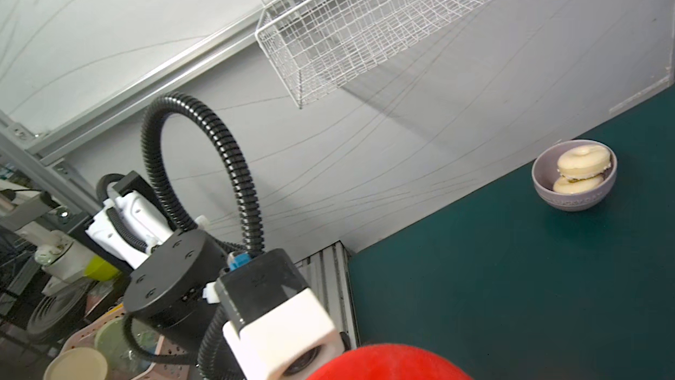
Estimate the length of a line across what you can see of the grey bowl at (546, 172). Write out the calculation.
Real size ≈ 11.4 cm
Edge pixels: (574, 140), (574, 211)
Size in the image = 211 - 140 = 71 px
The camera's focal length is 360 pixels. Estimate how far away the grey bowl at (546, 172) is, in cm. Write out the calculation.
Depth = focal length × real size / size in the image = 360 × 11.4 / 71 = 57.8 cm
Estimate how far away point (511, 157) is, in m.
0.74
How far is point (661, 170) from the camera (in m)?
0.57
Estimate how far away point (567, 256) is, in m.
0.54
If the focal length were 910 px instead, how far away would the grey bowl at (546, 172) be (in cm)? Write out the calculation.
Depth = focal length × real size / size in the image = 910 × 11.4 / 71 = 146.1 cm
